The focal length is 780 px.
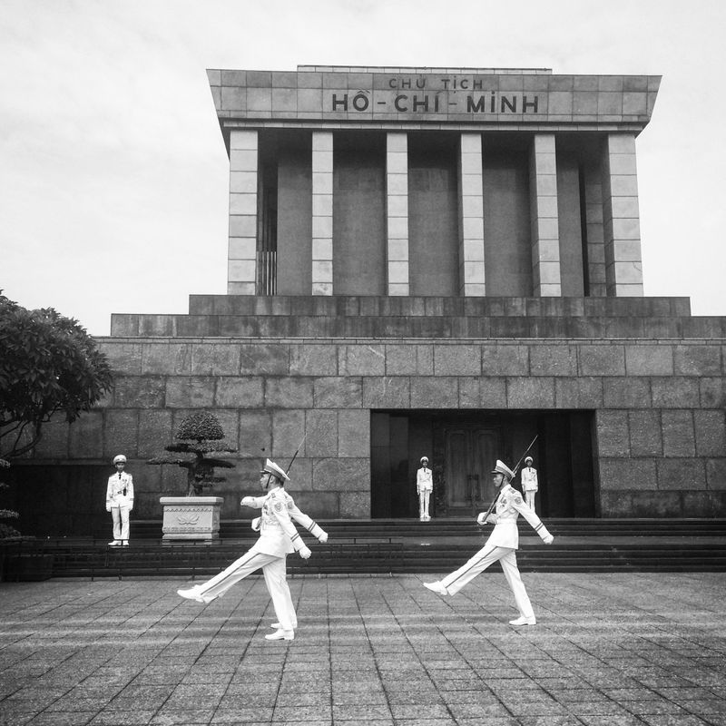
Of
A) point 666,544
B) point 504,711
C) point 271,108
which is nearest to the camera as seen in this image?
point 504,711

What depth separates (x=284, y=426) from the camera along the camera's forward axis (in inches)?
879

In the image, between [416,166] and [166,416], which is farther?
[416,166]

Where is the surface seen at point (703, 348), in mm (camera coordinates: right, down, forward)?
(10014, -413, 23031)

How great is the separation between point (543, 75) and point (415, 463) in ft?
50.3

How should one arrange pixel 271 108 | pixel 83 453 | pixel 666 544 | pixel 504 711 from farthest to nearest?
pixel 271 108 → pixel 83 453 → pixel 666 544 → pixel 504 711

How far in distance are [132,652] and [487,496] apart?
16988 millimetres

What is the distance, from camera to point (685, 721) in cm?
579

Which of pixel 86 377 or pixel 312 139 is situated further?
pixel 312 139

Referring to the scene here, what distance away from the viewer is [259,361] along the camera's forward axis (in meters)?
22.8

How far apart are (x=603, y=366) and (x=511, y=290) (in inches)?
296

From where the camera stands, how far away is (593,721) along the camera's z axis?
229 inches

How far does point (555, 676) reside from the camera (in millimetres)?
7098

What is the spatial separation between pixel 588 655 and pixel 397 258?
2153 cm

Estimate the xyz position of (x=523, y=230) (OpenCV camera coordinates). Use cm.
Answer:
(619, -514, 3028)

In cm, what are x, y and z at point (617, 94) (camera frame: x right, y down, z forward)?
(950, -1001, 2925)

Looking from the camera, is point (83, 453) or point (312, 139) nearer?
point (83, 453)

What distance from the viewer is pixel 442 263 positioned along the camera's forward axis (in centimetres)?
2995

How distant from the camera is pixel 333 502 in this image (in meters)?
22.0

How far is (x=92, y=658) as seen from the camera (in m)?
7.93

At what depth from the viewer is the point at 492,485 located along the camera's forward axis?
78.2 ft

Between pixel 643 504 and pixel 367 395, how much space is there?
329 inches

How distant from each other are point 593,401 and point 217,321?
1130cm
